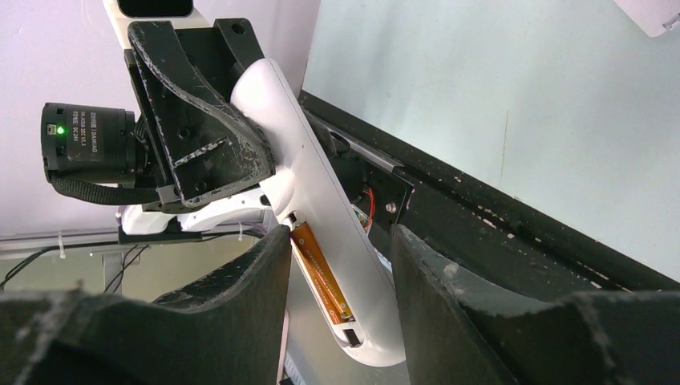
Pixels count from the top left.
1. How far left or right of the fingertips is the orange battery at 317,268?
Left by 1 cm.
